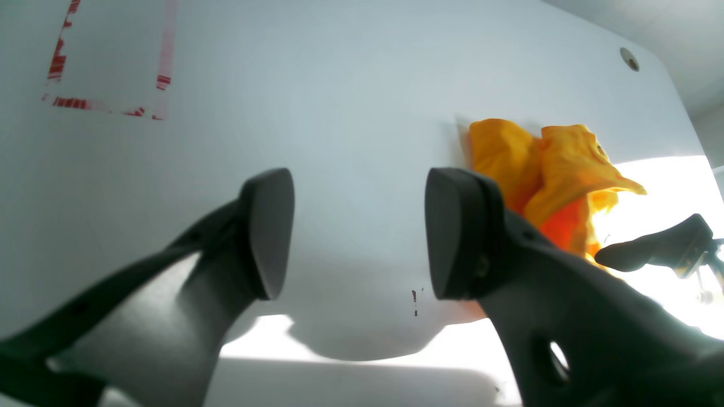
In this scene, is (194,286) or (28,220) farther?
(28,220)

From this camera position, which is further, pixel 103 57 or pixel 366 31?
pixel 366 31

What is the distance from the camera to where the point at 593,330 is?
56 mm

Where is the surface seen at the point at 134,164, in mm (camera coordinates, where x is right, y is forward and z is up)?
(-184, 241, 33)

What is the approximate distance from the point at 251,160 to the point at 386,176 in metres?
0.132

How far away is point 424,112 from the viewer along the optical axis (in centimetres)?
36.8

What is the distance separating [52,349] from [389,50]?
0.408m

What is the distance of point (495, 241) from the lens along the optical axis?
81 mm

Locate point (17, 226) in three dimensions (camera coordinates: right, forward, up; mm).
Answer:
(-237, 203, -14)

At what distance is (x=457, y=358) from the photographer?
0.281 m

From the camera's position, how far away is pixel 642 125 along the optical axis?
1.750 feet

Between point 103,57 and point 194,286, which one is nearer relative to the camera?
point 194,286

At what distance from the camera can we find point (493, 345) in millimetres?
298

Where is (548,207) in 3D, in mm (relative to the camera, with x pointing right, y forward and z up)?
(187, 319, 0)

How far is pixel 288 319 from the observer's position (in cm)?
24.3

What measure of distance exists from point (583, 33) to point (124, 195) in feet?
2.483

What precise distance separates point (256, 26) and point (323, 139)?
0.146 metres

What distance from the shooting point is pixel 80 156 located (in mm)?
229

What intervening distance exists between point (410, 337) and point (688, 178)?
0.603 meters

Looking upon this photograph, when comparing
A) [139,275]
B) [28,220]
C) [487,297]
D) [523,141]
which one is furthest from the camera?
[523,141]

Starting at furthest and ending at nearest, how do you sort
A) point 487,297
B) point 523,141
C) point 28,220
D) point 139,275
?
point 523,141 → point 28,220 → point 487,297 → point 139,275

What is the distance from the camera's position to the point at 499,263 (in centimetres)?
8.3

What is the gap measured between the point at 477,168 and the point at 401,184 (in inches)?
4.09
